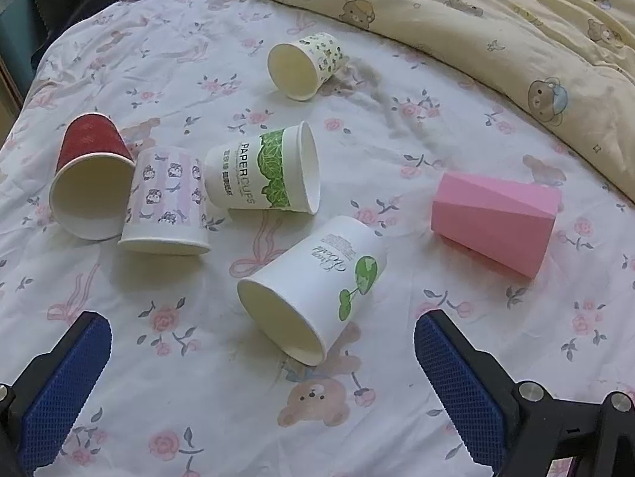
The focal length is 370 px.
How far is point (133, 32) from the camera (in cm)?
57.2
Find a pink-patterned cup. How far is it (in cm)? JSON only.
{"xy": [164, 211], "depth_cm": 25.0}
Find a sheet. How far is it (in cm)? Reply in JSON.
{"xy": [178, 470], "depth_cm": 19.2}
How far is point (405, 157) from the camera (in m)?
0.341
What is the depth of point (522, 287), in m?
0.234
